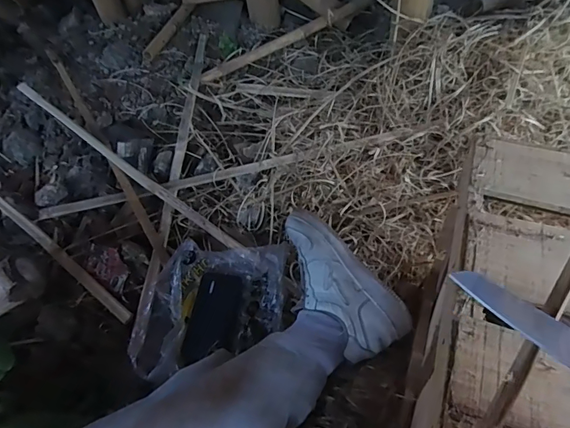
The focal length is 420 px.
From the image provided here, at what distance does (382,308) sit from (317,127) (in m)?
0.496

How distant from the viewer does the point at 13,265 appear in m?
0.488

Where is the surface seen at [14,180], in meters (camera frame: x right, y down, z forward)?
(-0.641, -0.080, 0.983)

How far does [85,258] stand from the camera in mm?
826

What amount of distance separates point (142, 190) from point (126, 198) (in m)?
0.041

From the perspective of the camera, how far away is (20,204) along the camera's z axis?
0.934m

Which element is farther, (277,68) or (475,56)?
(277,68)

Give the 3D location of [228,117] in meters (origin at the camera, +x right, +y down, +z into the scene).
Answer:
(-0.149, -0.252, 1.091)

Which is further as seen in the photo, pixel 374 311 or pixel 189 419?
pixel 374 311

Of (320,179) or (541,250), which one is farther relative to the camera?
(320,179)

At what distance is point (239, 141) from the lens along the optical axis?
1.004 m

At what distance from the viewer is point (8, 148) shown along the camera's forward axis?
103.3 centimetres

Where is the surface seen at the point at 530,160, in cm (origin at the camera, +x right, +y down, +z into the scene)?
(26.3, -5.7, 44.4)

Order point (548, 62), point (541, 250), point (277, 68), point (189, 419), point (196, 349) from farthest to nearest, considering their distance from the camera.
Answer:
point (277, 68) > point (548, 62) > point (196, 349) > point (189, 419) > point (541, 250)

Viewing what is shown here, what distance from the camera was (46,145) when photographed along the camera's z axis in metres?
1.050

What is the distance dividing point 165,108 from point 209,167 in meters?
0.290

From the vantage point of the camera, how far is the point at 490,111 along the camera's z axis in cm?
83.4

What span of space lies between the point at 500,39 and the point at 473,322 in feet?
2.542

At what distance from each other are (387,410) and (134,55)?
44.26 inches

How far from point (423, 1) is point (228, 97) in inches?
20.92

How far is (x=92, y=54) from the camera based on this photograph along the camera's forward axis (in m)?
1.249

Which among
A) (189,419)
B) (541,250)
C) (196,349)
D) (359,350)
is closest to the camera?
(541,250)

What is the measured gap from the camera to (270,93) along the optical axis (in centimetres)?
111.9
